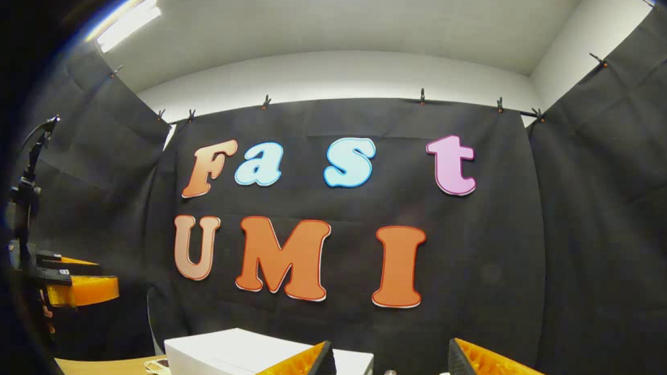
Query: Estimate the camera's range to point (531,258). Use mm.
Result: Approximately 667 millimeters.
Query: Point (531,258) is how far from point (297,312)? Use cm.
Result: That's roughly 86.6 centimeters.
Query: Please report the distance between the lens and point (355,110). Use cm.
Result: That's 111.2 centimeters.
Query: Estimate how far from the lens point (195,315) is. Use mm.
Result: Depth: 862 millimeters.
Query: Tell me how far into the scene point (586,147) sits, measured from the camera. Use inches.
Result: 22.7 inches or so.
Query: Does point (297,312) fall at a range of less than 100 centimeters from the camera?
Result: yes
